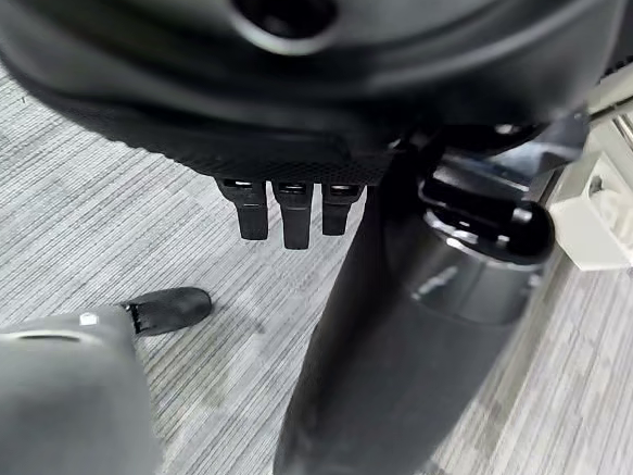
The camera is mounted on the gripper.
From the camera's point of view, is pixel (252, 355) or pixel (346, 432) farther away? Pixel (252, 355)
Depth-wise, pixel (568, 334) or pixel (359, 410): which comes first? Pixel (359, 410)
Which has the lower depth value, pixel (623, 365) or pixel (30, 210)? Pixel (30, 210)
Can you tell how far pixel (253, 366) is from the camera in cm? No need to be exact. ~61 centimetres
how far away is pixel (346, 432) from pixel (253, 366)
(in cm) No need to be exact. ~57 centimetres
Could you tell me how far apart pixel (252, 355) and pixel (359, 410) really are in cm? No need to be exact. ~58 centimetres
